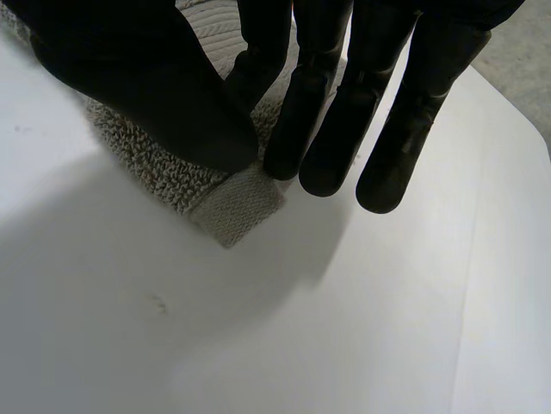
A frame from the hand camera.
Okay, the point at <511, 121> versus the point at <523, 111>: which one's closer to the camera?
The point at <511, 121>.

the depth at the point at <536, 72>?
54.0 cm.

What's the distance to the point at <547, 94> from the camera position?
54.7 cm.

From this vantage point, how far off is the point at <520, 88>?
56.0 cm.

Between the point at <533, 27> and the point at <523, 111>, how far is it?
13.0 cm.

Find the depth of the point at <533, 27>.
51.4 cm.

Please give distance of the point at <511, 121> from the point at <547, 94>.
12.5 cm.

